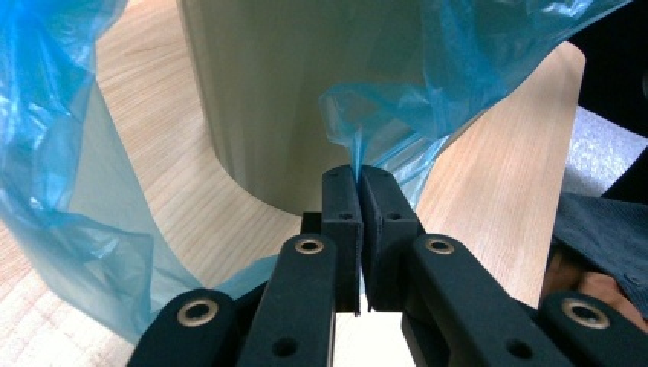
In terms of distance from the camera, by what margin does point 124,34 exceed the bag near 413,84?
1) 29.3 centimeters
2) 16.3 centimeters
2
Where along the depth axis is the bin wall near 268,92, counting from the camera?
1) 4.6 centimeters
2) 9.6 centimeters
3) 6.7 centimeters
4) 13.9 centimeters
4
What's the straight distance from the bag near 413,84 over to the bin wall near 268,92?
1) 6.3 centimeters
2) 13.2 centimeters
1
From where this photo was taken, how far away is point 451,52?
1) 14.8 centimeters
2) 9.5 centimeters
2
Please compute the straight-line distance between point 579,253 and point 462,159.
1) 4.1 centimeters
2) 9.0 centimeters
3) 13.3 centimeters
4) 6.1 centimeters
3
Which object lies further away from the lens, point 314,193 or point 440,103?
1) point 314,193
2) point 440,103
1
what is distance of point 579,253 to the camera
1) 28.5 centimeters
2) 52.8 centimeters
1
